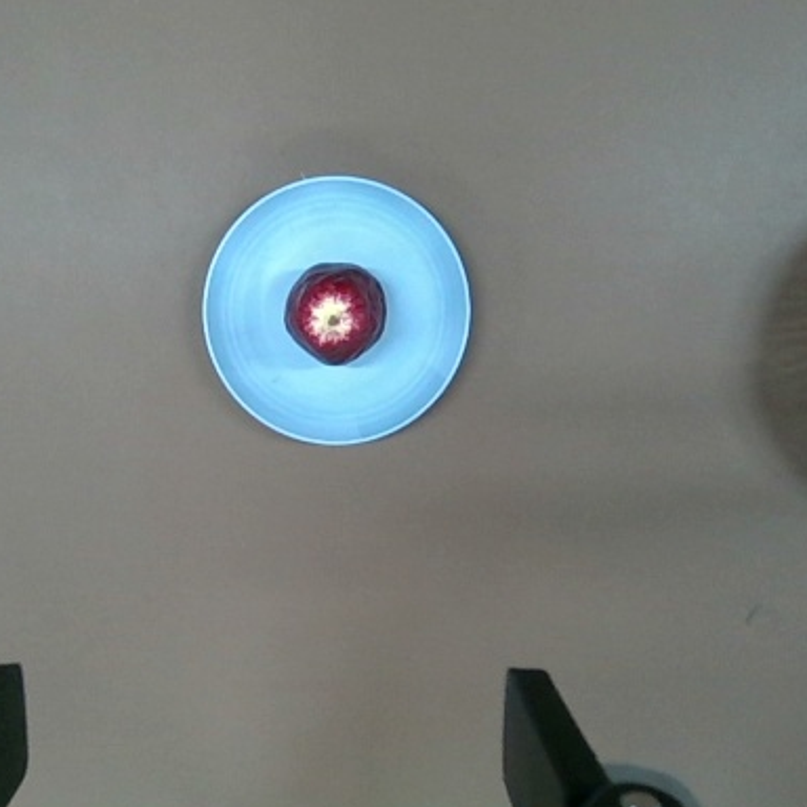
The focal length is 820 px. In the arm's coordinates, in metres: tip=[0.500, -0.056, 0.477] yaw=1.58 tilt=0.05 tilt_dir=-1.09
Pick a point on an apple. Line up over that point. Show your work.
Apple: at (335, 305)
Spot straight below the gripper: (329, 421)
Offset right in the picture: about 0.007 m
Offset up in the picture: about 0.088 m
Picture right, in the arm's axes = (cos(yaw), sin(yaw)) = (cos(1.58), sin(1.58)) = (-0.009, 1.000)
Picture up, in the arm's axes = (-sin(yaw), cos(yaw)) = (-1.000, -0.009)
Move = offset right * picture right + offset up * picture up = 0.007 * (-0.009, 1.000) + 0.088 * (-1.000, -0.009) = (-0.088, 0.006) m
Target = tip + move = (0.500, -0.056) + (-0.088, 0.006) = (0.412, -0.050) m
Distance to move = sqrt((-0.088)^2 + 0.006^2) = 0.088 m
Lined up before the move (within 0.02 m)? 0.088 >= 0.02, so no
